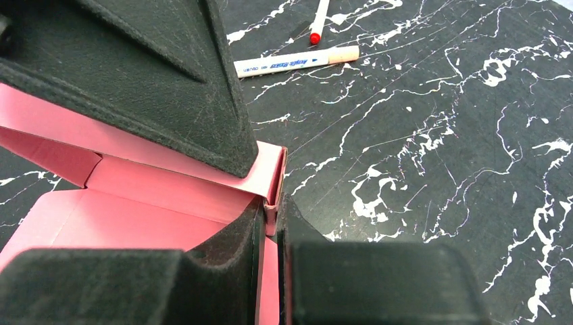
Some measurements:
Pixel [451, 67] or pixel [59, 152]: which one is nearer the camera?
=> pixel [59, 152]
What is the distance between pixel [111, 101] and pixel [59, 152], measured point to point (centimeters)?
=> 11.4 centimetres
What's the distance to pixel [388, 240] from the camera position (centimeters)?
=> 19.2 centimetres
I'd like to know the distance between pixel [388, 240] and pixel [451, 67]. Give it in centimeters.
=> 18.9 centimetres
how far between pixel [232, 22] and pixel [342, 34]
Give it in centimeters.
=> 10.7 centimetres
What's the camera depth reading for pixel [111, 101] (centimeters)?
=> 7.6 centimetres
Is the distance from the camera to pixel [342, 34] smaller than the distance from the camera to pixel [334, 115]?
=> no
